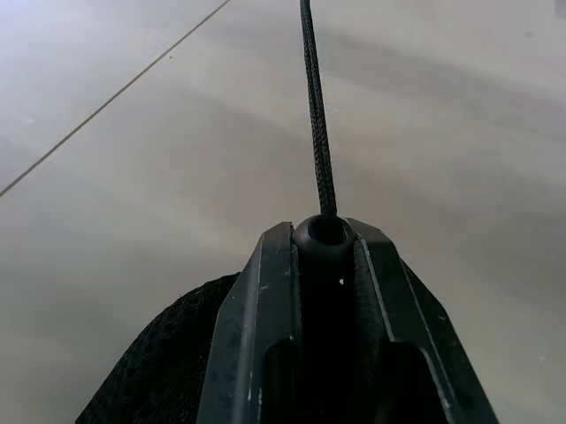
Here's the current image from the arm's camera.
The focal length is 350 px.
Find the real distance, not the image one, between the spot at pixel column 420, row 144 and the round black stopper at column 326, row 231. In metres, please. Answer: 0.140 metres
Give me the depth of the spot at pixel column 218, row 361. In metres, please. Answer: 0.058 metres
